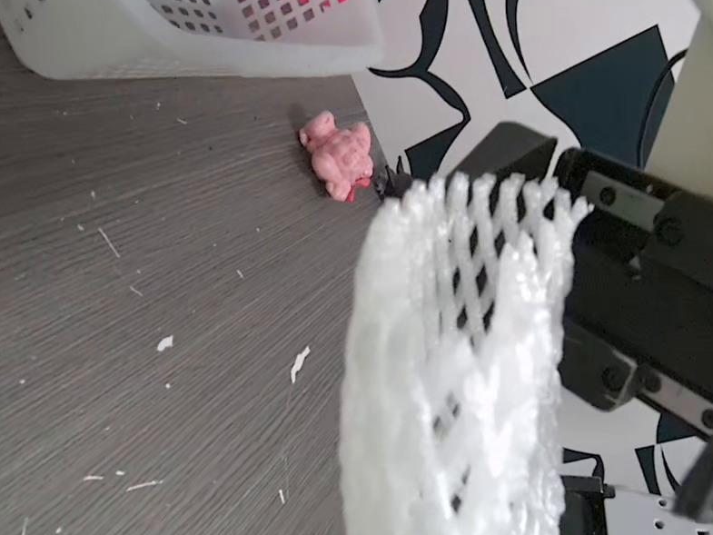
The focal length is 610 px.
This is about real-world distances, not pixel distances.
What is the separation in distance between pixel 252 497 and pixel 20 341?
0.150 m

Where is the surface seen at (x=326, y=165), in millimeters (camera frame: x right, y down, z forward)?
(-21, -76, 517)

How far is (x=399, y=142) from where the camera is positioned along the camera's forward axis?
73.4cm

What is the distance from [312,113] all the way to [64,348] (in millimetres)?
333

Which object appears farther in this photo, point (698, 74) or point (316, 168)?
point (316, 168)

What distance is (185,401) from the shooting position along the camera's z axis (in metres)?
0.342

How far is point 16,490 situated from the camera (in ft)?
0.845

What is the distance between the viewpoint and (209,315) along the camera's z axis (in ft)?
1.249

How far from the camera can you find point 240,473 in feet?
1.170

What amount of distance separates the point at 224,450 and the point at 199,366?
0.157ft

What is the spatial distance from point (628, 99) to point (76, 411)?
56.9cm

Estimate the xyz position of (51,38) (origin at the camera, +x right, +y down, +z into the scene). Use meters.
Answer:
(-0.138, -0.097, 0.309)

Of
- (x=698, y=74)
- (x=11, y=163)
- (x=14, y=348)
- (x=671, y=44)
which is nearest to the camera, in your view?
(x=698, y=74)

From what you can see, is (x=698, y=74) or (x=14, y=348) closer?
(x=698, y=74)

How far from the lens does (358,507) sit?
8.9cm

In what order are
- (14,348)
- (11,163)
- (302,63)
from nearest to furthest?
(14,348), (11,163), (302,63)

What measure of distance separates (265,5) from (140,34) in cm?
25.3

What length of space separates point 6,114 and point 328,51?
172 mm

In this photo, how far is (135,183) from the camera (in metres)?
0.367

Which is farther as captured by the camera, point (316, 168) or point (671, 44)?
point (671, 44)

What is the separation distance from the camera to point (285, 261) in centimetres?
46.4

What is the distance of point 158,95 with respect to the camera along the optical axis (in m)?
0.409

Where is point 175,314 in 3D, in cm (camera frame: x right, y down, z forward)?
(-10.0, 2.7, 35.7)
